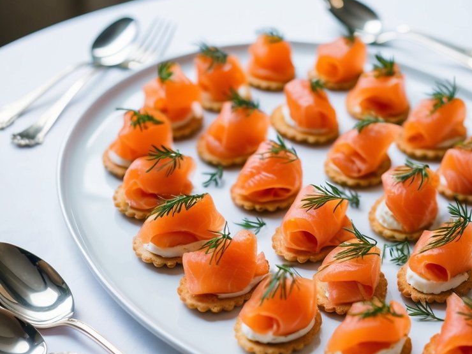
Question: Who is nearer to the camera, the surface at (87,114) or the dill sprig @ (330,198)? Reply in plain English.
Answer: The dill sprig @ (330,198) is closer.

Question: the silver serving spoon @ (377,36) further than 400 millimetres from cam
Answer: yes

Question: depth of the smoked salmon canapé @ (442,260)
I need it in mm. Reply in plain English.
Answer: Somewhere near 708 millimetres.

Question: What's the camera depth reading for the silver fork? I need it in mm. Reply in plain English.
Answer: About 943 millimetres from the camera.

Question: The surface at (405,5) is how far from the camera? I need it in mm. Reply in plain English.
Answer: Somewhere near 1041 millimetres.

